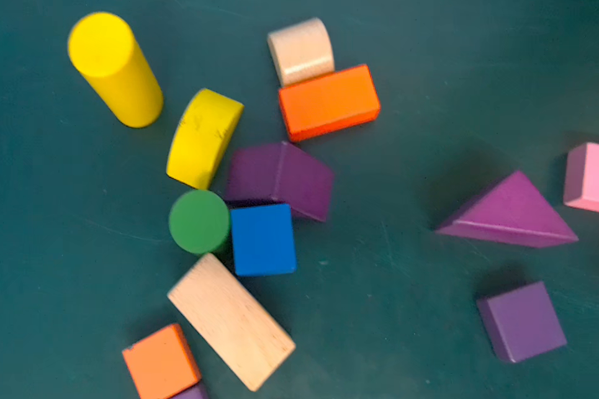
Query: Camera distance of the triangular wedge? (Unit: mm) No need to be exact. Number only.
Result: 197
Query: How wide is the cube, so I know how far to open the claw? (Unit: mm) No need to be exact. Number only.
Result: 33
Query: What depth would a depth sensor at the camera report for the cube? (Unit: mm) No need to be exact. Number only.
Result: 204
